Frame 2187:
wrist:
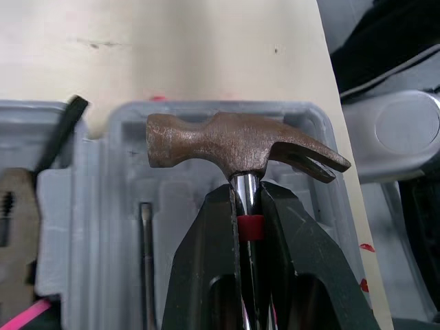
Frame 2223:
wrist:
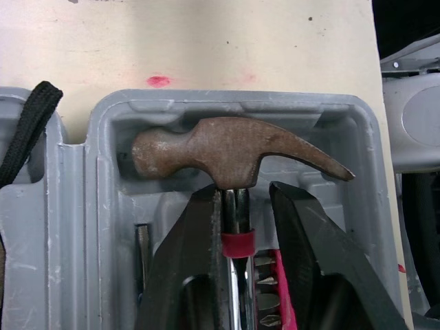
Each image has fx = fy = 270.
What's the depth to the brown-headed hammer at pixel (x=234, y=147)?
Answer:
9.1 centimeters
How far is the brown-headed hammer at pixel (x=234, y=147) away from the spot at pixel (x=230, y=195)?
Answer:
1.6 centimeters
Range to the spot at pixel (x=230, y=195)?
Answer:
9.1 centimeters
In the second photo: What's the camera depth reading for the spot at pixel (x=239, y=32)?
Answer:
12.9 centimeters
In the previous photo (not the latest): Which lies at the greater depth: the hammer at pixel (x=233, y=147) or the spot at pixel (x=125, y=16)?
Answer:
the spot at pixel (x=125, y=16)
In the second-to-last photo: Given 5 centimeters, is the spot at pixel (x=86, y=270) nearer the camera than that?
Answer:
no
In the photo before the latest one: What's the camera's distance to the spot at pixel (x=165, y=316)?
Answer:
5.5 centimeters
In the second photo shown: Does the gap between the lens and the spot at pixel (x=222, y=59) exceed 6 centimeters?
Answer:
yes
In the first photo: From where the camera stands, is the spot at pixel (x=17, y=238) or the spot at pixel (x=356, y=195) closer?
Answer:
the spot at pixel (x=17, y=238)
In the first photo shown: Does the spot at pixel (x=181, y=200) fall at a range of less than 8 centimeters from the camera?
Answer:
no
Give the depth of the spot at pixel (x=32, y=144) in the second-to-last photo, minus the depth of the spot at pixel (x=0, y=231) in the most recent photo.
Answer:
3.9 centimeters
